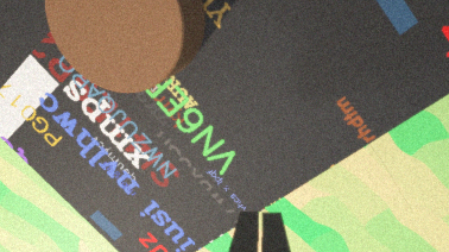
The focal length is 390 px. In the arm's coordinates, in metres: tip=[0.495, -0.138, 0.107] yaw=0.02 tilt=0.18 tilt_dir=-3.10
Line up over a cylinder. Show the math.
Cylinder: at (124, 13)
Going straight down, the gripper lands at: (288, 143)
Gap right in the picture ≈ -0.062 m
Gap up in the picture ≈ 0.058 m
Picture right, in the arm's axes = (cos(yaw), sin(yaw)) = (cos(0.02), sin(0.02)) = (1.000, 0.020)
Picture up, in the arm's axes = (-sin(yaw), cos(yaw)) = (-0.020, 1.000)
Move = gap right · picture right + gap up · picture up = -0.062 · (1.000, 0.020) + 0.058 · (-0.020, 1.000) = (-0.063, 0.057) m
New position = tip + move = (0.495, -0.138) + (-0.063, 0.057) = (0.432, -0.081) m
Distance to move = √((-0.063)² + 0.057²) = 0.085 m
Lined up to begin with (within 0.02 m)? 0.085 ≥ 0.02, so no
